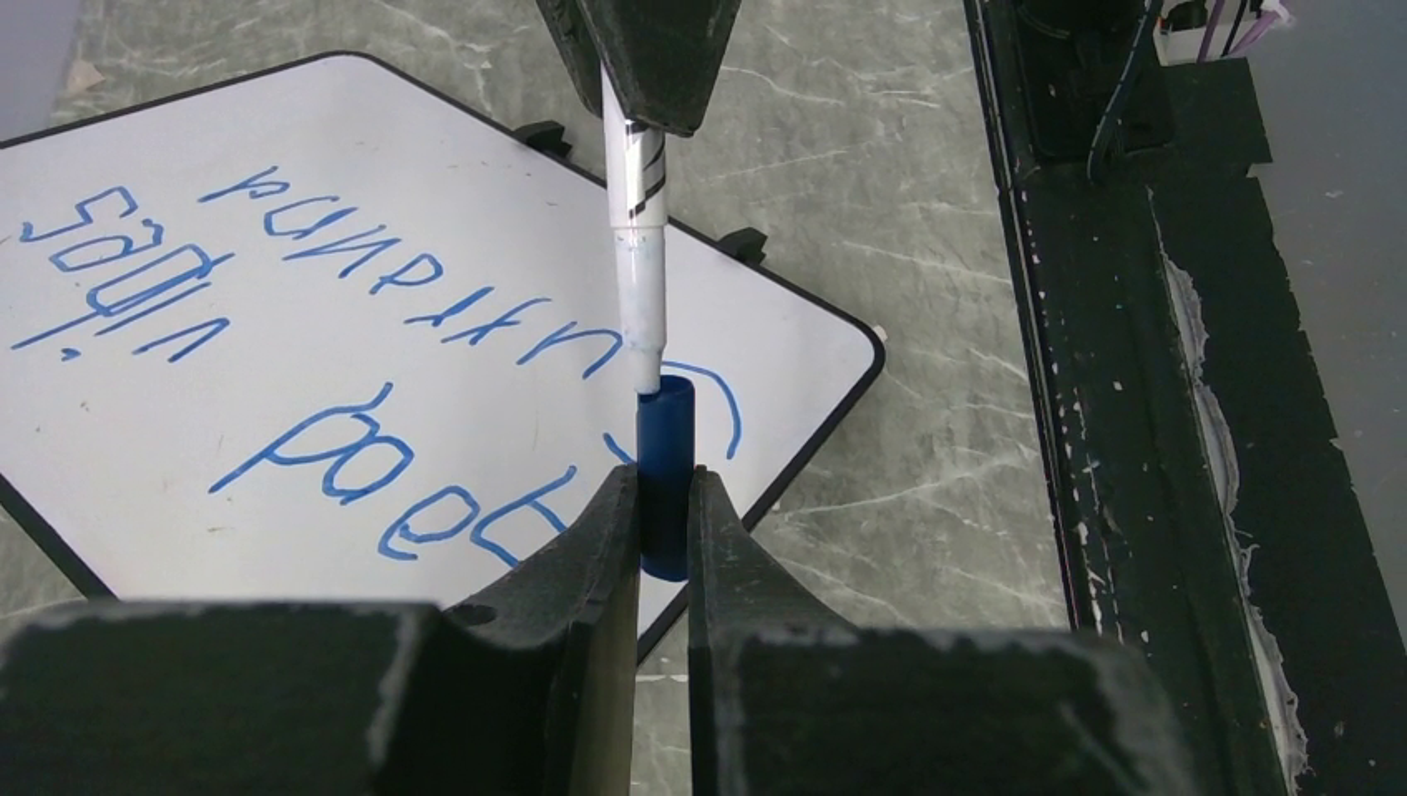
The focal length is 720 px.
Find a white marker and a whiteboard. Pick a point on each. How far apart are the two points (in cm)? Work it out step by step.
White marker: at (632, 140), depth ≈ 11.5 cm
Whiteboard: at (319, 398), depth ≈ 28.3 cm
Offset across the image ≈ 14.7 cm
Depth offset = 28.3 − 11.5 = 16.8 cm
Straight-line distance = √(offset across the image² + depth offset²) = √(14.7² + 16.8²) = 22.3 cm
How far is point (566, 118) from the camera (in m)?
0.471
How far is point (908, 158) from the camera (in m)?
0.412
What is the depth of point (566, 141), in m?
0.458
